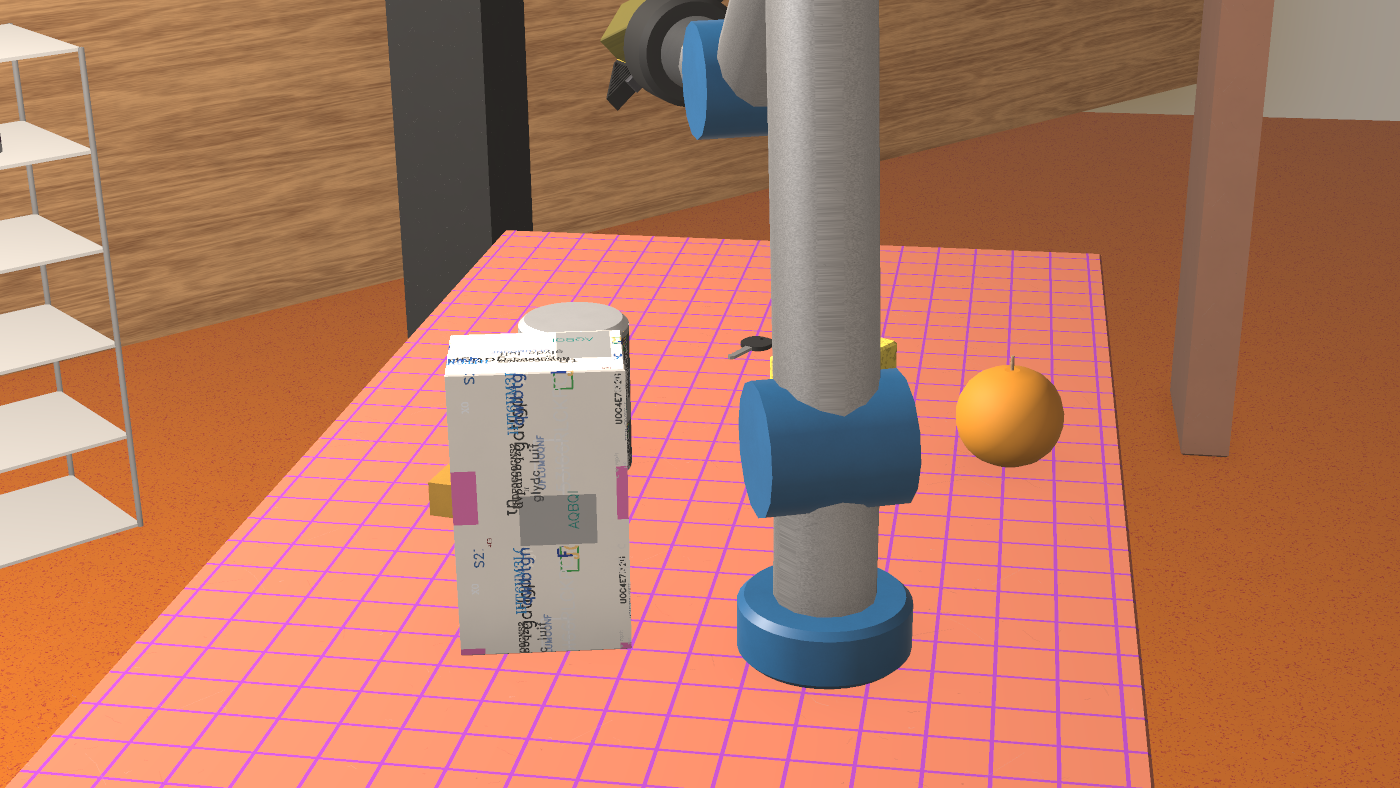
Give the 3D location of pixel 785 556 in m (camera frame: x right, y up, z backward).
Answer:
(0.046, -0.088, -1.048)

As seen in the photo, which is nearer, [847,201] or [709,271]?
[847,201]

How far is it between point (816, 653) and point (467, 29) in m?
2.020

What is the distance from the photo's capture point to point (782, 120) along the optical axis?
3.205 feet

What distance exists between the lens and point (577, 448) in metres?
1.042

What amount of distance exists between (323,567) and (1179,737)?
1553 mm

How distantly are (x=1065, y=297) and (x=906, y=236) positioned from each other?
2.870 metres

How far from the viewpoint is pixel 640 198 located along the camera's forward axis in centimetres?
464.2

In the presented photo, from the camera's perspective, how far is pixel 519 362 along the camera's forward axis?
1.039 m

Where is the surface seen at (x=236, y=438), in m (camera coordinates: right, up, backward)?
(-0.817, -0.078, -3.398)

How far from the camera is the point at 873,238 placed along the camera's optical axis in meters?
0.996

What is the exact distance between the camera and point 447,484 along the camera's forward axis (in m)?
1.246

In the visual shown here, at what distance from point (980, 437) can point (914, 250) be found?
524 mm

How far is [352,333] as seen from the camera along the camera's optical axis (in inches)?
153.92

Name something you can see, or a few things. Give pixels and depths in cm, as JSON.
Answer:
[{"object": "box", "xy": [539, 491], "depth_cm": 104.9}]

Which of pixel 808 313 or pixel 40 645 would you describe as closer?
pixel 808 313

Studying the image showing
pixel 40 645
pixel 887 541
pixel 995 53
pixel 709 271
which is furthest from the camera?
pixel 995 53

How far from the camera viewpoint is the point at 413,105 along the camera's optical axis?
9.664 ft
